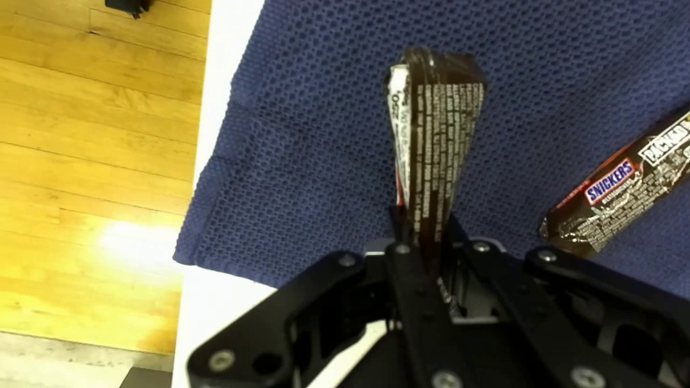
I'd like the distance from the camera to the navy waffle-weave cloth located at <312, 177>. I need it in millimetres. Number only.
237
how about the brown-wrapped candy bar located at <439, 146>, is it farther than 80 mm from the camera
Yep
the camera and the point at <601, 328> less than 55 mm apart?
Nope
What's the distance to the point at <570, 156> from the camera position? I need it in millimetres. Number only.
240
How far back from the lens is the point at <236, 247>? I need it in millimetres. Number only.
255
Please report the distance between the lens and the point at <45, 372>. I need it in millimetres. Number only.
1422
Quick one: the point at <515, 268> or the point at <560, 43>, which is farther out from the camera?
point at <560, 43>
How far does the point at <394, 278> lie from the point of view of this shot? I need it in millimetres. Number only.
105
